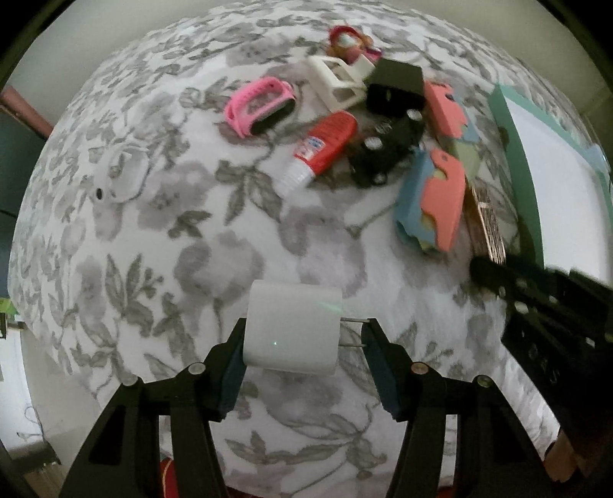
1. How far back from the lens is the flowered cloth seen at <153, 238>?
154 mm
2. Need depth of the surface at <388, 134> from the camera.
121 mm
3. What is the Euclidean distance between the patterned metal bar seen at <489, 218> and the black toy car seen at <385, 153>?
88 mm
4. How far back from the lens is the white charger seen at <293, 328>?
95 mm
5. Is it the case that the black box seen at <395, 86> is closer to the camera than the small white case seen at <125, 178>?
Yes
